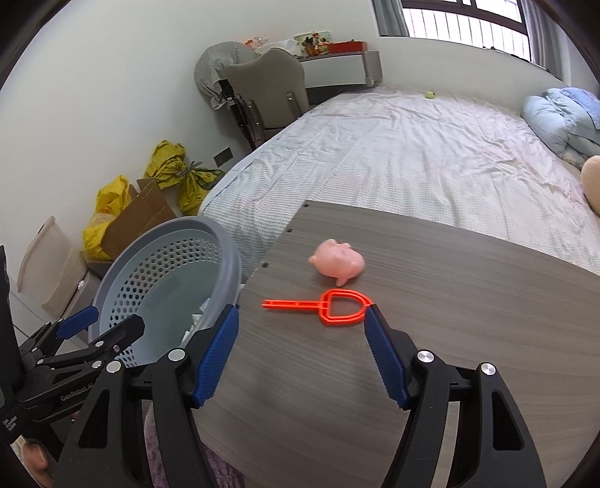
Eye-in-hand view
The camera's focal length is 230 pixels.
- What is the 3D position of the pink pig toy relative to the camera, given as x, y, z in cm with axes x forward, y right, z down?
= (20.0, 2.9, 0.3)
